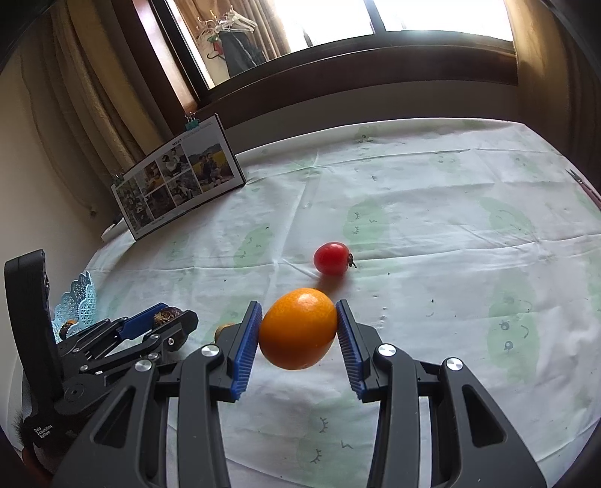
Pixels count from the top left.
Quick one: is the red cherry tomato at pixel (331,258) under 0.018 meters wide?
nope

Compute the norm of the vector from the red cherry tomato at pixel (331,258) to the photo board at pixel (177,176). Roughly is fine.
0.36 meters

How far is the orange at pixel (299,329) from me, looking through this camera? Roughly is fine.
0.10 meters

